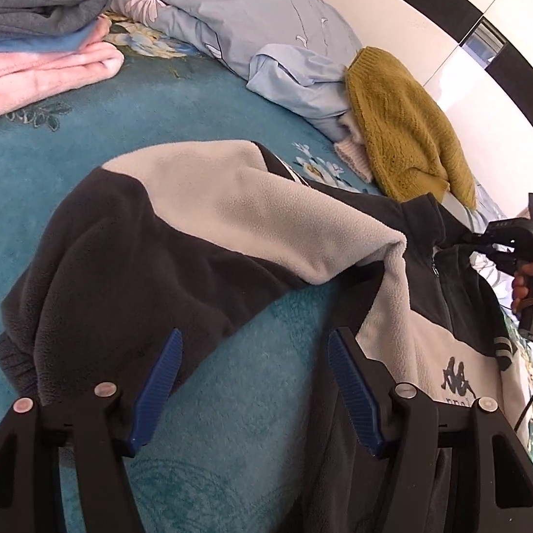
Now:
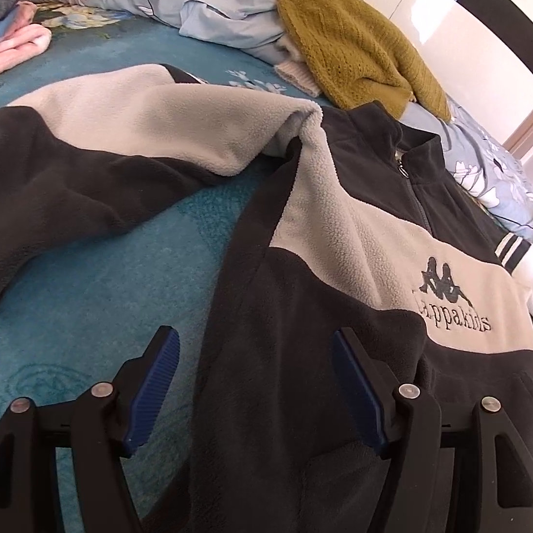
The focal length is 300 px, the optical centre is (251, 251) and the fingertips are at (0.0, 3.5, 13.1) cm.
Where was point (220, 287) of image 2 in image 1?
[310, 393]
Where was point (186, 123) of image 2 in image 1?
[284, 225]
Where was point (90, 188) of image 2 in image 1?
[194, 283]
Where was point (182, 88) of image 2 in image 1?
[283, 186]
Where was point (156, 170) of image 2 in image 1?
[260, 276]
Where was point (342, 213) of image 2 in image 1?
[408, 338]
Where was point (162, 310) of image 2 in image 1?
[264, 411]
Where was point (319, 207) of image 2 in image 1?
[392, 332]
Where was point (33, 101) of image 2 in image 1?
[137, 170]
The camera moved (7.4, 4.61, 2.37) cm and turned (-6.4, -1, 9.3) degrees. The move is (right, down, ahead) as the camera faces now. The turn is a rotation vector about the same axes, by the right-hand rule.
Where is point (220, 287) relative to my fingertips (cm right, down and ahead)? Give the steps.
Same point in image 1: (310, 393)
Lens distortion: too large to triangulate
Depth: about 15.7 cm
Right of the camera = (x - centre x) * depth / focal length = (220 - 251) * 15.7 / 300 = -1.6 cm
Down from the camera = (y - centre y) * depth / focal length = (287 - 251) * 15.7 / 300 = 1.9 cm
From the fingertips = (right, down, depth) - fingertips = (-1.6, 1.9, 15.7) - (0.0, 3.5, 13.1) = (-1.6, -1.6, 2.6) cm
Is that point where the fingertips would close? no
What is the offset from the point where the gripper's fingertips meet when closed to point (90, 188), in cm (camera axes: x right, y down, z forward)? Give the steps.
Same point in image 1: (194, 283)
Lens distortion: too large to triangulate
Depth: about 16.4 cm
Right of the camera: about -10.0 cm
Down from the camera: about -3.9 cm
From the fingertips = (right, down, depth) - fingertips = (-10.0, -3.9, 16.4) - (0.0, 3.5, 13.1) = (-10.0, -7.4, 3.3) cm
Is that point where the fingertips would close? no
